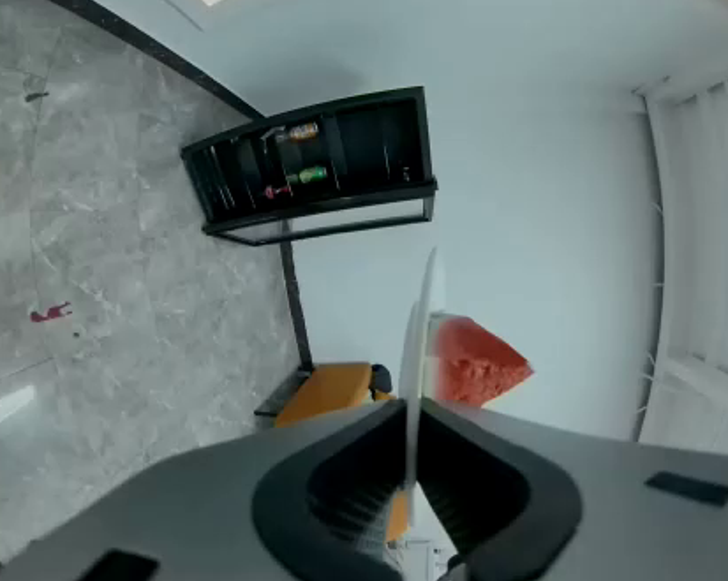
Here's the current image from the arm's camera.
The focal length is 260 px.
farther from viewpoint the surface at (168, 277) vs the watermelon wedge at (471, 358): The surface at (168, 277)
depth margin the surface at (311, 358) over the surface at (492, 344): 1.8m
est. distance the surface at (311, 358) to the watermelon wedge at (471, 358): 1.9m
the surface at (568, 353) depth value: 1.4m
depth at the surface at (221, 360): 1.3m
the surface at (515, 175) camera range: 1.4m
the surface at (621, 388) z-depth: 1.4m
